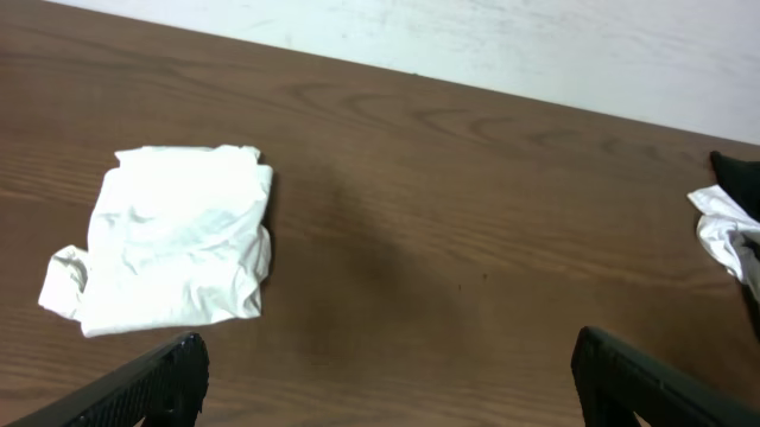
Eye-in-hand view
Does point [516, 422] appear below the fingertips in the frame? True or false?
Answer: True.
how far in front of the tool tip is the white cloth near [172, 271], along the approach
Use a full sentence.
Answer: To be level with the white cloth near [172, 271], the gripper must still advance 21.7cm.
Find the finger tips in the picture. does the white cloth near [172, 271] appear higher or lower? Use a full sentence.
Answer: In the picture, the white cloth near [172, 271] appears higher than the finger tips.
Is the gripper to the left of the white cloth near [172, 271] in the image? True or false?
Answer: false
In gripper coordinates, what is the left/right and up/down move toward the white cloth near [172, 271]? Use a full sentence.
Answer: Aligning the claw with the white cloth near [172, 271] in the gripper frame takes 18.9cm left and 12.7cm down.
